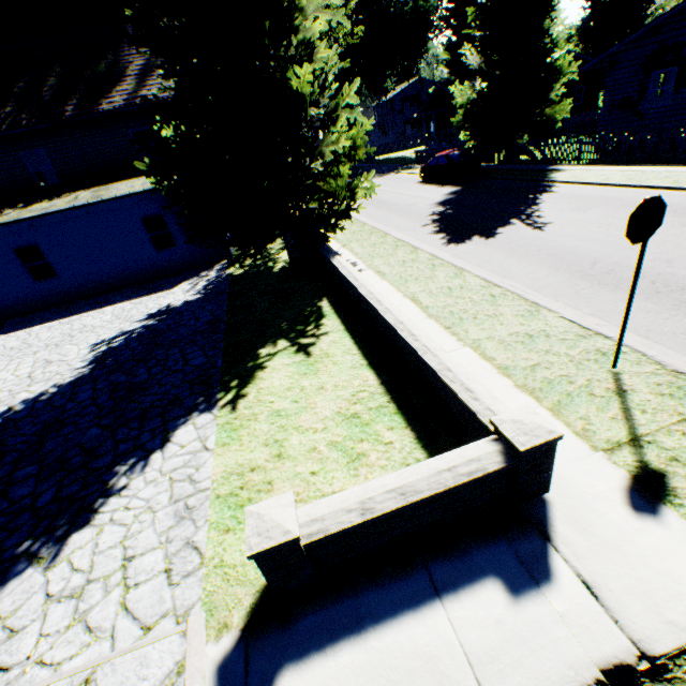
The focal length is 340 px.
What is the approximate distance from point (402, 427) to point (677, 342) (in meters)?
4.50

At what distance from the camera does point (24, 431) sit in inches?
266

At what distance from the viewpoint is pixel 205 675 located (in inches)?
112

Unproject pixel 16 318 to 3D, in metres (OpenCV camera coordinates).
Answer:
(-13.46, -0.99, 14.15)

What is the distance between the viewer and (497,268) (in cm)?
900

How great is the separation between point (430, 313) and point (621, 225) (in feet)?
23.3

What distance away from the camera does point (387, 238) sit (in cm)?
1316

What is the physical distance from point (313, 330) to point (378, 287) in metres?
2.35

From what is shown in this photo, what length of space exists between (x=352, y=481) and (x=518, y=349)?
11.6 feet

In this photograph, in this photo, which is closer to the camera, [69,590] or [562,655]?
[562,655]

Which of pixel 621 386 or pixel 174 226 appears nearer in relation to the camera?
pixel 621 386

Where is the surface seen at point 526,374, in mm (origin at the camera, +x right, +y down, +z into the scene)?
(2770, 476, 5168)

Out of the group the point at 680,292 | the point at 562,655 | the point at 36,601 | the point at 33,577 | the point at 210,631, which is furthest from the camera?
the point at 680,292

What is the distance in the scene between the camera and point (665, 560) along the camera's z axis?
2896mm

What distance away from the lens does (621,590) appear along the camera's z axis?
9.14ft

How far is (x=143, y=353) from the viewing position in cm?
880

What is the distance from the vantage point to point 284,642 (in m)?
2.93

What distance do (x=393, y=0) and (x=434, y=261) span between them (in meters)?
49.0

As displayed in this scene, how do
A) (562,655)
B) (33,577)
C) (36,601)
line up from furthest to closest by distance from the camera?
(33,577) > (36,601) > (562,655)

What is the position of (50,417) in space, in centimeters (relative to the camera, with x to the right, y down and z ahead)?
(-596, 152, 700)

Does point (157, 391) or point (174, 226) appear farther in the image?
point (174, 226)

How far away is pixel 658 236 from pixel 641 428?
7.51 metres

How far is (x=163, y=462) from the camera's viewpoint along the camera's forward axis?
523 cm
